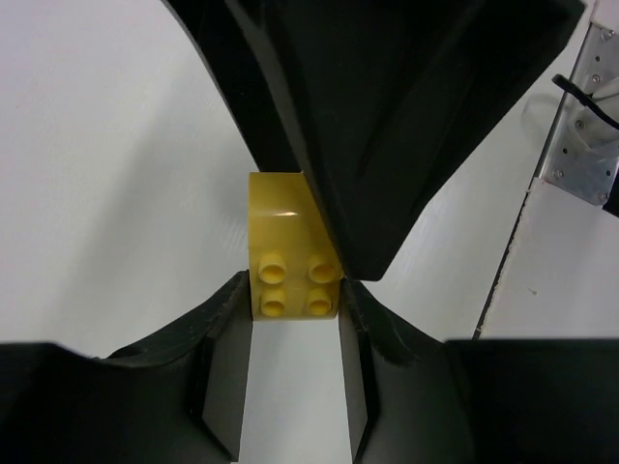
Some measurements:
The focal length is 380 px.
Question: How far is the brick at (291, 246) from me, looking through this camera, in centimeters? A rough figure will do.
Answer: 12

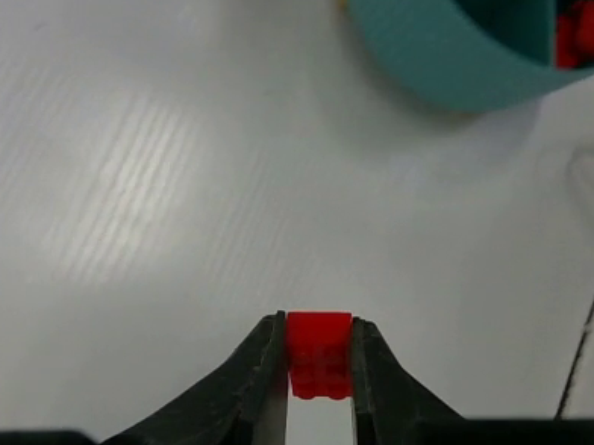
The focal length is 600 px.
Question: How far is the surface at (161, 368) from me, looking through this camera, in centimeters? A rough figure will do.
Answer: 28

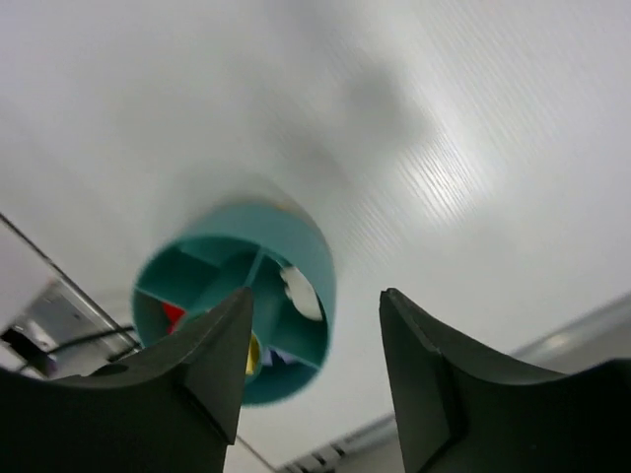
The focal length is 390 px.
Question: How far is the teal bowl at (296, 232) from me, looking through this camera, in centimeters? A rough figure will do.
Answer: 30

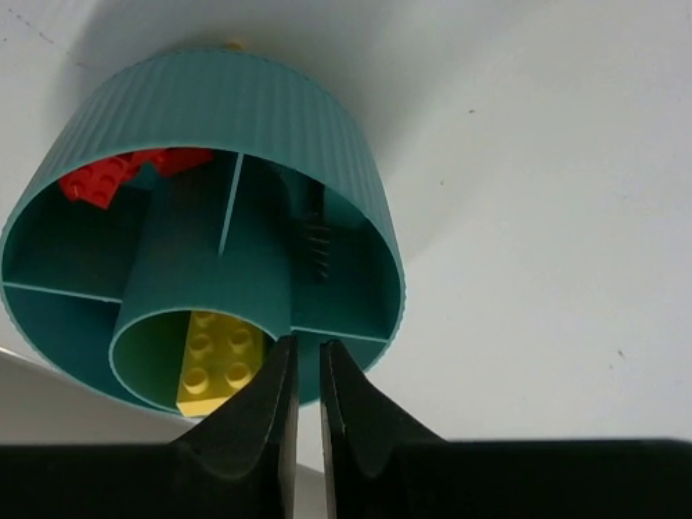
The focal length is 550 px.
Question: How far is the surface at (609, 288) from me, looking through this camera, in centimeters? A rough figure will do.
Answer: 36

